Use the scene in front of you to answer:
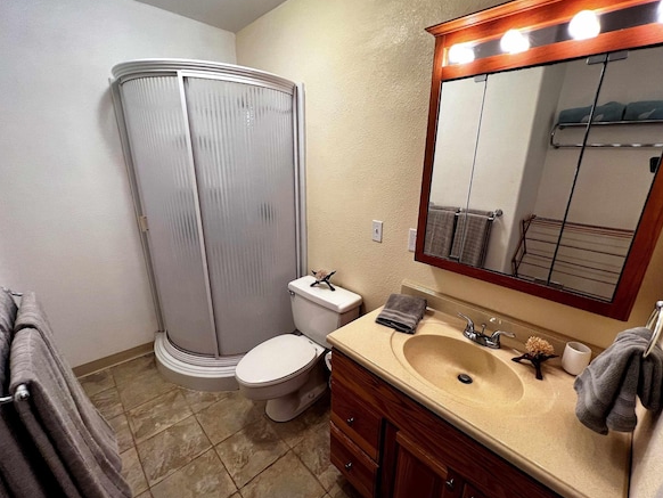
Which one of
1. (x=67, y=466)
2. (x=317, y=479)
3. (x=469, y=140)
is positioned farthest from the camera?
(x=317, y=479)

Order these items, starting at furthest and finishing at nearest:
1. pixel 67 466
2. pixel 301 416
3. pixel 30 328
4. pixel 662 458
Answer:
pixel 301 416, pixel 30 328, pixel 67 466, pixel 662 458

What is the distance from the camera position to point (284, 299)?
205 cm

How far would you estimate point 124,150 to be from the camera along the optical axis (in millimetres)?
1933

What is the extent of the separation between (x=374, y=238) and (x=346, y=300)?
0.39 meters

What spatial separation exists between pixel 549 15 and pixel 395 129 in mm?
608

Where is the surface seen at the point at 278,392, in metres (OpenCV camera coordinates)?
(-0.28, 0.77, 1.50)

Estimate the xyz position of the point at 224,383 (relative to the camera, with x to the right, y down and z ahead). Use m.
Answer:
(-0.71, 0.91, 1.91)

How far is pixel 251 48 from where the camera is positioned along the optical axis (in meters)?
2.04

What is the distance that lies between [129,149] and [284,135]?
1043 mm

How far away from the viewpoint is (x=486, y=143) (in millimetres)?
1038

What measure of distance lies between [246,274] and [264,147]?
0.80 metres

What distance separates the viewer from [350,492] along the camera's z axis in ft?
4.28

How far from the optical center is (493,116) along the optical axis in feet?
3.33

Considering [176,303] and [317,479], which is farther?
[176,303]

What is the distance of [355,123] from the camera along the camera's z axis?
1462 millimetres

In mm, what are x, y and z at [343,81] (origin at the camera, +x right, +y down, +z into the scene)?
(68, -865, 1472)

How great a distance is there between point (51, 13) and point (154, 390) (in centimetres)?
225

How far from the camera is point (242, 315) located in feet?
6.32

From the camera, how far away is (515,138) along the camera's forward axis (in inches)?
38.1

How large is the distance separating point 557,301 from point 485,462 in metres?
0.58

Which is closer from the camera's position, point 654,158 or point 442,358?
point 654,158
